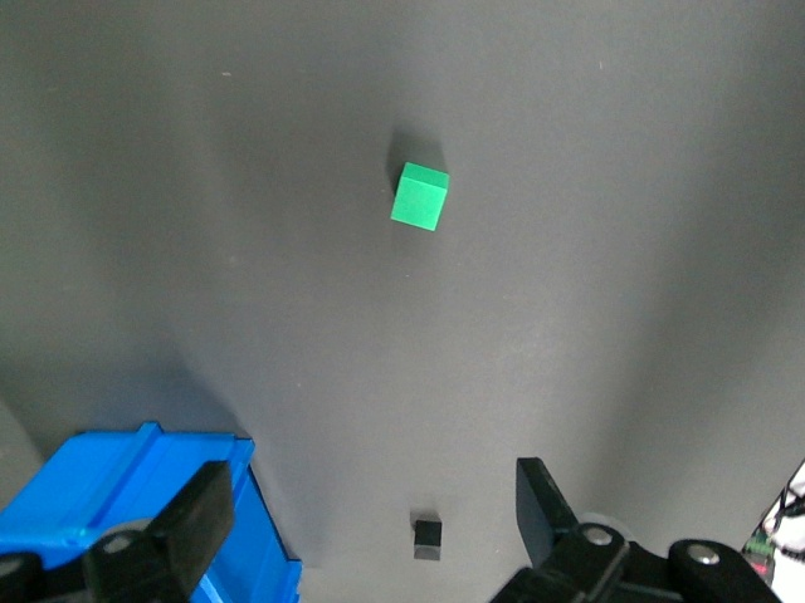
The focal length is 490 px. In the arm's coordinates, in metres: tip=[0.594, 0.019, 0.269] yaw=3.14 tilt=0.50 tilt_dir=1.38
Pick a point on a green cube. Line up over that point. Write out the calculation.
Green cube: at (423, 187)
Where the gripper would land: (423, 213)
Error right in the image ~ 0.000 m
Error up in the image ~ 0.020 m
Image right, in the arm's axes = (cos(yaw), sin(yaw)) = (cos(3.14), sin(3.14)) = (-1.000, 0.002)
Image up, in the arm's axes = (-sin(yaw), cos(yaw)) = (-0.002, -1.000)
Move = error right * image right + error up * image up = 0.000 * (-1.000, 0.002) + 0.020 * (-0.002, -1.000) = (0.000, -0.020) m
Target = tip + move = (0.594, 0.019) + (0.000, -0.020) = (0.594, -0.001) m
Length of the move = sqrt(0.000**2 + (-0.020)**2) = 0.02000 m
Lined up already (within 0.02 m)? 0.02000 >= 0.02, so no
